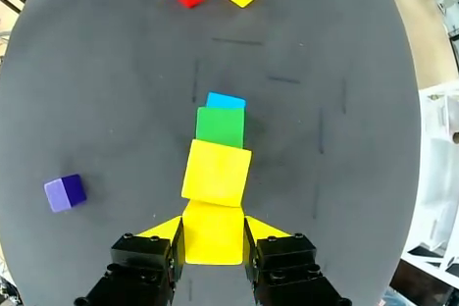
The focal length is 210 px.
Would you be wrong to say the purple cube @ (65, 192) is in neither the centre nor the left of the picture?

yes

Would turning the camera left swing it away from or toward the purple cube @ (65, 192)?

toward

